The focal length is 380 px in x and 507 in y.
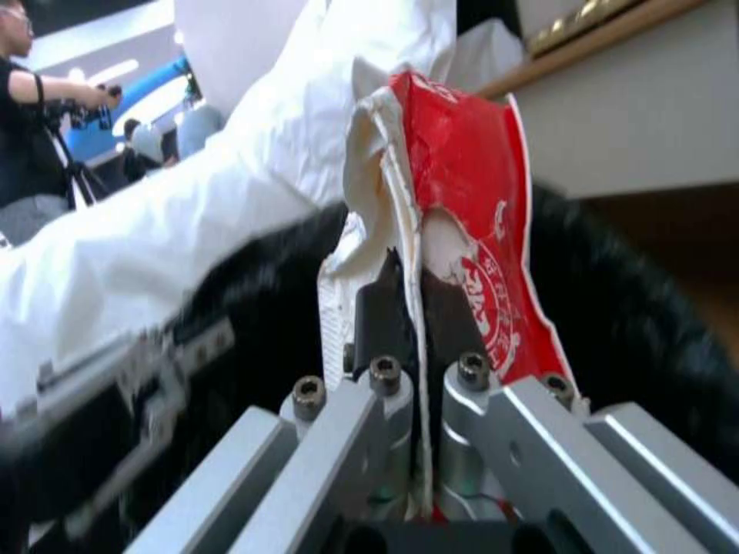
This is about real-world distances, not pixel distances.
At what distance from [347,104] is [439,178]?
421 mm

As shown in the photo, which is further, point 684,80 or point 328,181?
point 328,181

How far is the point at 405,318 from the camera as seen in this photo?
11.1cm

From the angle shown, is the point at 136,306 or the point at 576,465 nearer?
the point at 576,465

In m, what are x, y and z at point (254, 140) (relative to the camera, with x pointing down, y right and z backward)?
(-0.160, -0.178, -0.578)

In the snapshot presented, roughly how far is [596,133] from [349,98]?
1.125 ft

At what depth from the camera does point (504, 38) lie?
2.922 ft

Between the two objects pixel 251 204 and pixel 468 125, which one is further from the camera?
pixel 251 204

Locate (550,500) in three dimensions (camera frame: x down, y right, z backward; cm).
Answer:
(3.0, 3.3, -6.8)

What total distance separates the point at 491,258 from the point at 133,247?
1.693 feet

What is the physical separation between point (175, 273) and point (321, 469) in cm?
52.0

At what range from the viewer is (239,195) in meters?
0.556

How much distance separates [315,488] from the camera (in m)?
0.061

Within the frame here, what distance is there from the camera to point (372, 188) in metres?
0.143

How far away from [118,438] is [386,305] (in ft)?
0.422

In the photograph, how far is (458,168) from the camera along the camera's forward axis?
0.470 feet

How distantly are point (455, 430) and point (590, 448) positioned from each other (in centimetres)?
3.0

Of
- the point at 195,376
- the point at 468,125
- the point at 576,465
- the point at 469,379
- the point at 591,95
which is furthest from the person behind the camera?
the point at 591,95

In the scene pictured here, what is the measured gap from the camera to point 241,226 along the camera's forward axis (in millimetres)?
549

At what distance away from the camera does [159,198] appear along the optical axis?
1.753ft

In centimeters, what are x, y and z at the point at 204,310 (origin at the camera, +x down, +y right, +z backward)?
(1.4, -9.5, -21.5)

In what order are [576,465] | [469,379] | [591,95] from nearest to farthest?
[576,465] → [469,379] → [591,95]

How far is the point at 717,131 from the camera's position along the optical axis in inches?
16.03
